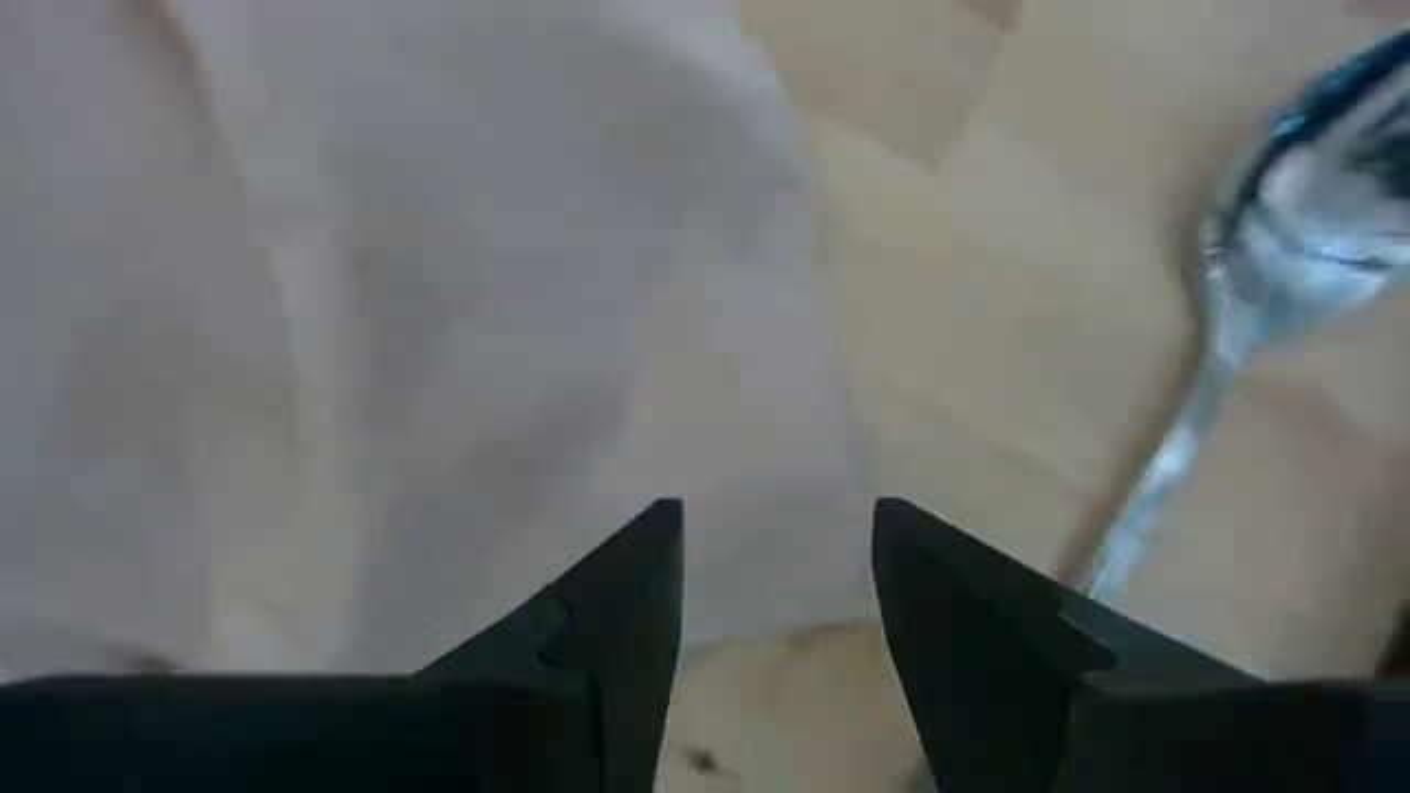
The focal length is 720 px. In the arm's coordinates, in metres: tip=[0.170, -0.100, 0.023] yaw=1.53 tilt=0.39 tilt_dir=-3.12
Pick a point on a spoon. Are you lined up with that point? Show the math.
Spoon: at (1234, 355)
Where the gripper would land: (762, 497)
Gap right in the picture ≈ 0.097 m
Gap up in the picture ≈ 0.030 m
Picture right, in the arm's axes = (cos(yaw), sin(yaw)) = (cos(1.53), sin(1.53)) = (0.041, 0.999)
Picture up, in the arm's axes = (-sin(yaw), cos(yaw)) = (-0.999, 0.041)
Move = gap right × picture right + gap up × picture up = 0.097 × (0.041, 0.999) + 0.030 × (-0.999, 0.041) = (-0.026, 0.098) m
New position = tip + move = (0.170, -0.100) + (-0.026, 0.098) = (0.144, -0.002) m
Length of the move = √((-0.026)² + 0.098²) = 0.101 m
Lined up (within 0.02 m)? 0.101 ≥ 0.02, so no
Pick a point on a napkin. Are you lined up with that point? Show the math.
Napkin: at (399, 311)
Where the gripper would land: (762, 497)
Gap right in the picture ≈ -0.074 m
Gap up in the picture ≈ 0.038 m
Picture right, in the arm's axes = (cos(yaw), sin(yaw)) = (cos(1.53), sin(1.53)) = (0.041, 0.999)
Picture up, in the arm's axes = (-sin(yaw), cos(yaw)) = (-0.999, 0.041)
Move = gap right × picture right + gap up × picture up = -0.074 × (0.041, 0.999) + 0.038 × (-0.999, 0.041) = (-0.041, -0.072) m
New position = tip + move = (0.170, -0.100) + (-0.041, -0.072) = (0.129, -0.172) m
Length of the move = √((-0.041)² + (-0.072)²) = 0.083 m
Lined up (within 0.02 m)? 0.083 ≥ 0.02, so no
